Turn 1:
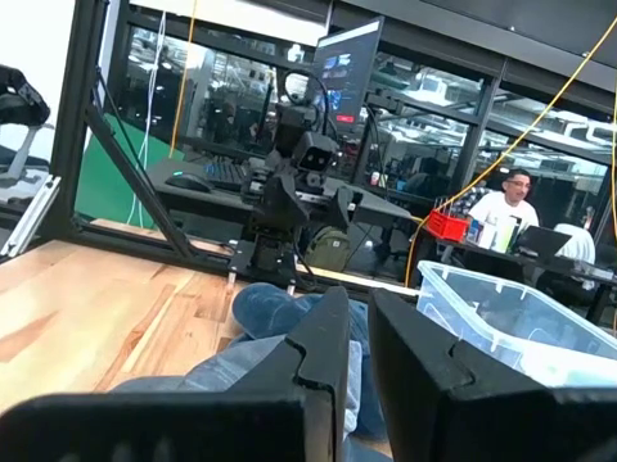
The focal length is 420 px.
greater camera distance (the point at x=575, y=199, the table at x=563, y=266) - The point at x=575, y=199.
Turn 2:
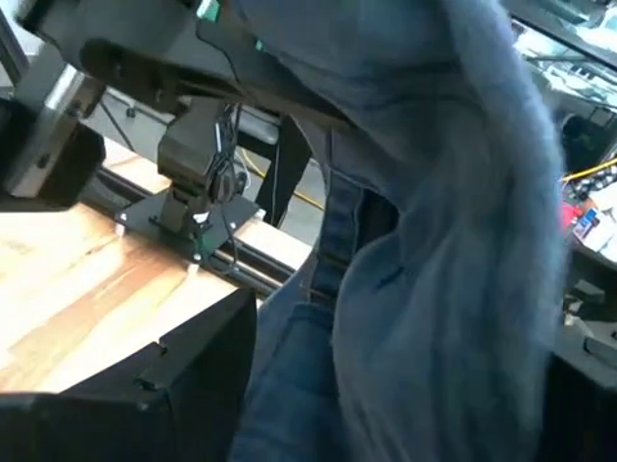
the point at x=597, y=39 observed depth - 9 ft.
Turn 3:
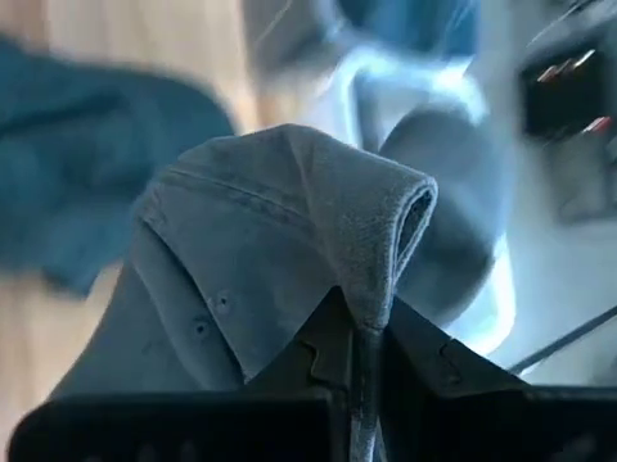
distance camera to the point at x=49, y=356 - 1 ft.
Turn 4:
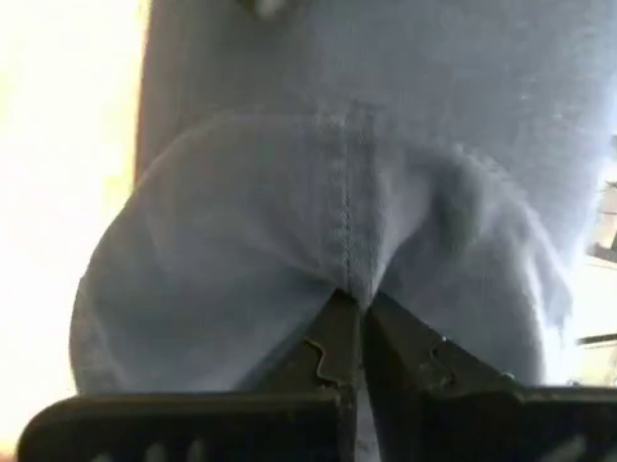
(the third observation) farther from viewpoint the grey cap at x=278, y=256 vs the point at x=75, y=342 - The point at x=75, y=342.
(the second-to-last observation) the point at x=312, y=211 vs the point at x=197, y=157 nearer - The point at x=312, y=211.
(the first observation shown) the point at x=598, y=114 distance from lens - 12 ft.
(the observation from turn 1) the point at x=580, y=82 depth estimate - 12 ft.
